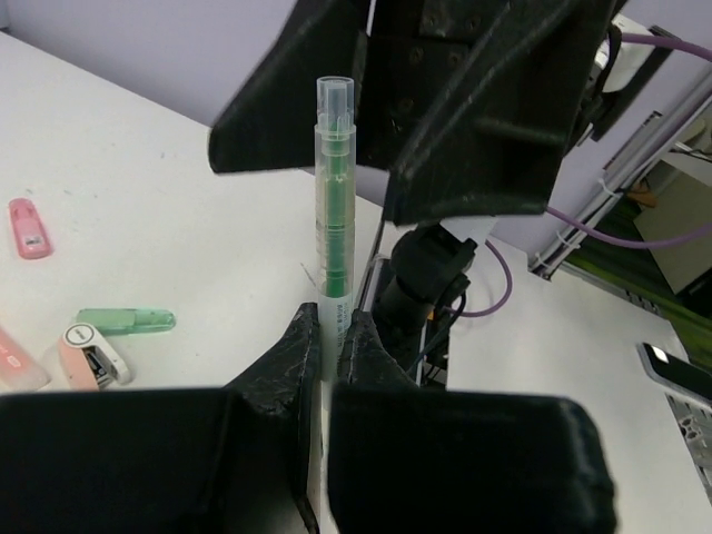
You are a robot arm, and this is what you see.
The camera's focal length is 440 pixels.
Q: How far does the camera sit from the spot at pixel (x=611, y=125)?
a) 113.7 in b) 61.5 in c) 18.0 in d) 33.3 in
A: c
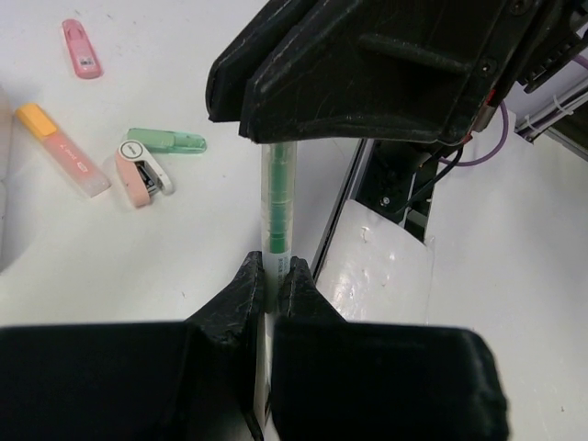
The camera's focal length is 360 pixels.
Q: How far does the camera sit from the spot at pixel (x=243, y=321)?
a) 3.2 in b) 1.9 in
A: a
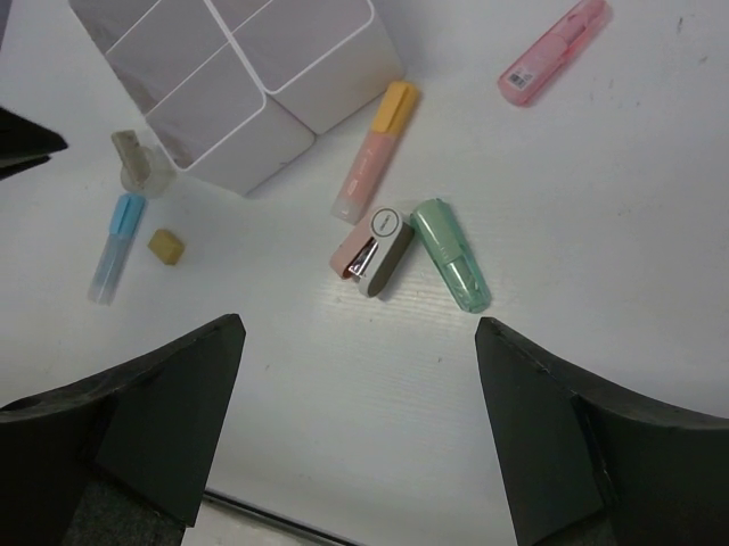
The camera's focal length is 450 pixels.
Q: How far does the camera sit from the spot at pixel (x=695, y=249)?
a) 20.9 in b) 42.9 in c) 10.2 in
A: c
